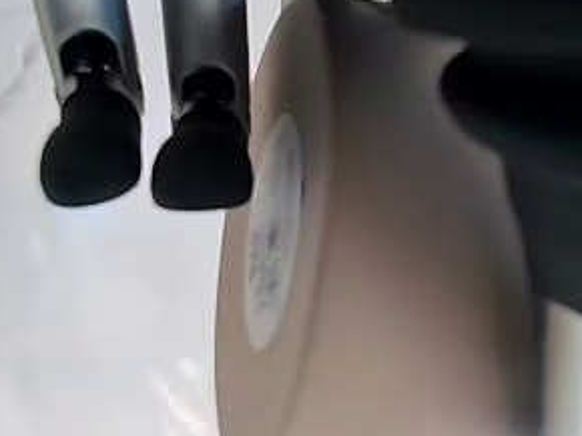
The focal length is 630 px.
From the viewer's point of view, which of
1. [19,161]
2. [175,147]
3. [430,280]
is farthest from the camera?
[19,161]

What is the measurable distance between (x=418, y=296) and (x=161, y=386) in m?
0.704

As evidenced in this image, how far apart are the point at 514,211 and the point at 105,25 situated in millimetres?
84

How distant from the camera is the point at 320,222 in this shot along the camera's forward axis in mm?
91

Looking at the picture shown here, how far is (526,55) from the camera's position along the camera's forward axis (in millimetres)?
64

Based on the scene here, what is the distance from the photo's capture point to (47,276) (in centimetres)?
68.8

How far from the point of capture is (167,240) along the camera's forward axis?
0.741 meters

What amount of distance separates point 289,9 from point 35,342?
65.6cm

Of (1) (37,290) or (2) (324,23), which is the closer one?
(2) (324,23)

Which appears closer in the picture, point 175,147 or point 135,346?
point 175,147

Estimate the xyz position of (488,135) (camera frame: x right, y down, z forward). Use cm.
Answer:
(2.3, -0.9, 7.2)

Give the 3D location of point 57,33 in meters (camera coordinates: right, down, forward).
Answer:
(-0.045, -0.035, 0.122)

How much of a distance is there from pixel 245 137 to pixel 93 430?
26.96 inches

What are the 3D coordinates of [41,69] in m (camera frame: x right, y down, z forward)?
(-0.264, -0.156, 0.677)

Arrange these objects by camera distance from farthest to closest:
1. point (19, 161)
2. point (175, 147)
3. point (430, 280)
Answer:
point (19, 161) > point (175, 147) > point (430, 280)

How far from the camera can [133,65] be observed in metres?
0.129

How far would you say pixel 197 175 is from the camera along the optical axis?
11.4 centimetres

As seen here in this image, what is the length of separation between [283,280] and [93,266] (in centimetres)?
64.6

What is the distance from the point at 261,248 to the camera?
117 millimetres

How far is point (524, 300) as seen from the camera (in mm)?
87

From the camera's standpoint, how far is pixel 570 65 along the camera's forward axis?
0.063m

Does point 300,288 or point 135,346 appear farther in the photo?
point 135,346
